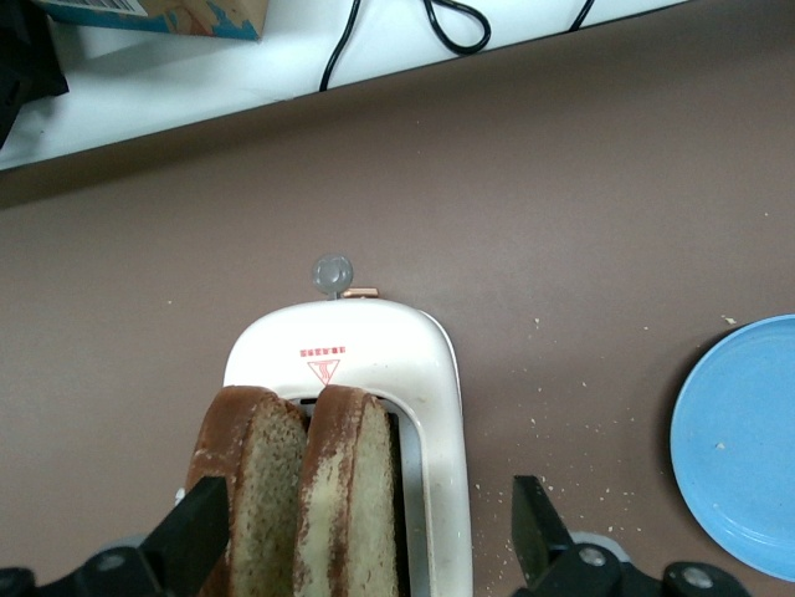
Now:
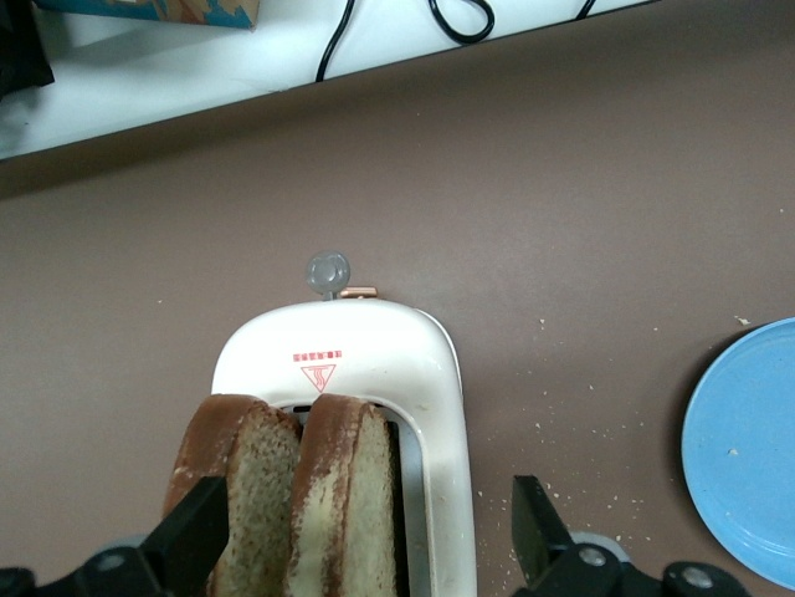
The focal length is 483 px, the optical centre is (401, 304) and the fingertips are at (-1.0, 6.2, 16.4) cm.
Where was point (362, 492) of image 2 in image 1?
[365, 474]
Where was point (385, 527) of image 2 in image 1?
[386, 511]
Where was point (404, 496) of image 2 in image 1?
[404, 484]
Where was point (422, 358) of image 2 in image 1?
[422, 355]
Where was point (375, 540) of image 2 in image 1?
[377, 521]
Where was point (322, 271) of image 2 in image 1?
[326, 273]
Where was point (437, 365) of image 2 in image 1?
[436, 361]
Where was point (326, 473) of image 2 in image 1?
[332, 454]
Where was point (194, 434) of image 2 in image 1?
[212, 420]
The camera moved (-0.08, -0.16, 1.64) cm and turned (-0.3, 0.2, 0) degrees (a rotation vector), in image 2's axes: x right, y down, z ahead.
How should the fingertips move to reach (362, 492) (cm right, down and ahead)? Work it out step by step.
Match in image 1: (365, 474)
Lens distortion: small
Without the rotation = (365, 474) rotated by (0.3, -0.2, 0) degrees = (363, 471)
Disparity in y = 471 − 492 = -21 px
Pixels from centre = 471 − 304 = 167 px
Depth = (focal length × move down − pixels from centre × move ahead) / disparity = (483 × (-0.16) − 167 × 1.64) / (-21) = (-77.28 − 273.88) / (-21) = -351.16 / (-21) = 16.7 cm
Right of the camera = (x − centre x) × depth / focal length = (362 − 401) × 16.7 / 483 = -1.3 cm
Down from the camera = (y − centre y) × depth / focal length = (492 − 304) × 16.7 / 483 = 6.5 cm
Offset = (right, down, depth) − fingertips = (-1.3, 6.5, 16.7) − (-1.0, 6.2, 16.4) = (-0.3, 0.3, 0.3) cm
If I closed now, would that point be between the fingertips? yes
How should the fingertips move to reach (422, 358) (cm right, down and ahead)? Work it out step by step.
Match in image 1: (422, 355)
Lens distortion: small
Without the rotation = (422, 355) rotated by (0.3, -0.2, 0) degrees = (420, 352)
Disparity in y = 352 − 358 = -6 px, too small to triangulate
Estimated depth ≈ 23.2 cm
Right of the camera = (x − centre x) × depth / focal length = (422 − 401) × 23.2 / 483 = 1.0 cm
Down from the camera = (y − centre y) × depth / focal length = (358 − 304) × 23.2 / 483 = 2.6 cm
Offset = (right, down, depth) − fingertips = (1.0, 2.6, 23.2) − (-1.0, 6.2, 16.4) = (2.0, -3.6, 6.8) cm
If I closed now, would that point be between the fingertips? no
